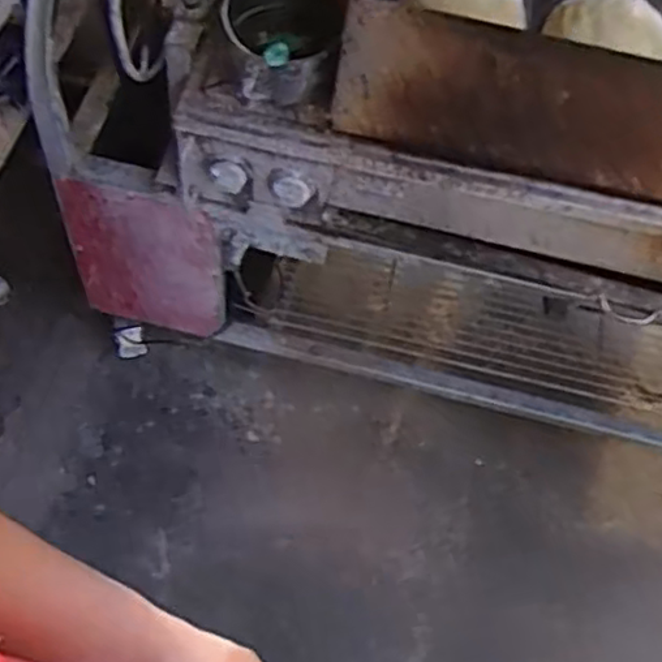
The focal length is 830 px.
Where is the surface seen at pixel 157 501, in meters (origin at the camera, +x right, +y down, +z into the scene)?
(-0.286, 0.278, 1.359)

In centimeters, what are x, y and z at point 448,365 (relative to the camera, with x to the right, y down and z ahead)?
(19.9, 5.7, 142.5)

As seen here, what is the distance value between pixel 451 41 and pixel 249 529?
873mm

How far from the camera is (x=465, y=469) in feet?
4.789

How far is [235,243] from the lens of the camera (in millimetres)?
1095

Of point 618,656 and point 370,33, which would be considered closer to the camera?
point 370,33

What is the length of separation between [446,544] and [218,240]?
652mm

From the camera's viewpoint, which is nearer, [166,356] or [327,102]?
[327,102]

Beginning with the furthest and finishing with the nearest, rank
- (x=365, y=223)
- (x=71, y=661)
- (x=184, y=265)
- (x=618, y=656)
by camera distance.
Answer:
1. (x=618, y=656)
2. (x=184, y=265)
3. (x=365, y=223)
4. (x=71, y=661)

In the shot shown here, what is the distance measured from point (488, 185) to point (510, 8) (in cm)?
19.2

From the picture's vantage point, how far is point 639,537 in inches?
57.89

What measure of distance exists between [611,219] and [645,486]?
72.3 centimetres

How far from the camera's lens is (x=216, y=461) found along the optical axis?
4.625ft

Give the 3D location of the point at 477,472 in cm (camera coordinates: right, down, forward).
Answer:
(25.0, 24.1, 145.8)

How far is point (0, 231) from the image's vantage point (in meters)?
1.410

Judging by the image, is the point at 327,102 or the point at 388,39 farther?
the point at 327,102

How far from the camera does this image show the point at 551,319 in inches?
59.33

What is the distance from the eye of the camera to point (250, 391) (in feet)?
4.802

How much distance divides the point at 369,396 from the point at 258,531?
0.303 metres

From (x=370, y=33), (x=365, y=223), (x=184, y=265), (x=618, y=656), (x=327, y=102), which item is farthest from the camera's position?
(x=618, y=656)

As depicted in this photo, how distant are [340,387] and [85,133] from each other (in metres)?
0.638

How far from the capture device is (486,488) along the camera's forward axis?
1.450 m

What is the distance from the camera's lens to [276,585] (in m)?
1.356
